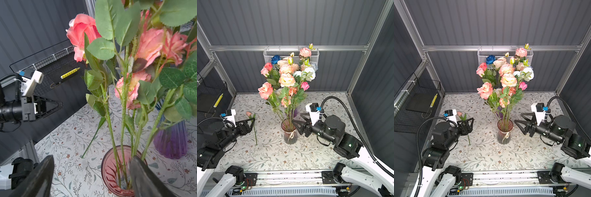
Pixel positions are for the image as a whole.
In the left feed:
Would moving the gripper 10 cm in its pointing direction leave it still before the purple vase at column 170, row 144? Yep
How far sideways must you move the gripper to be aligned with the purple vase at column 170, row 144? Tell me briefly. Approximately 26.1 cm right.
